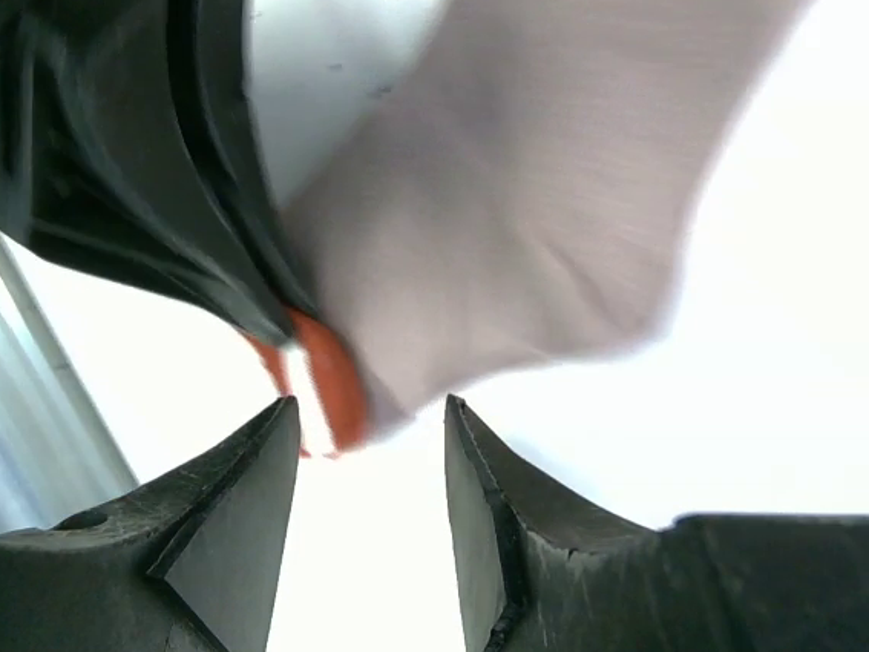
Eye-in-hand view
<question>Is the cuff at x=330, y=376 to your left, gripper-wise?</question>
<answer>yes</answer>
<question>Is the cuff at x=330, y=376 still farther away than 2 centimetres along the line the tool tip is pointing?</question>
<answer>yes</answer>
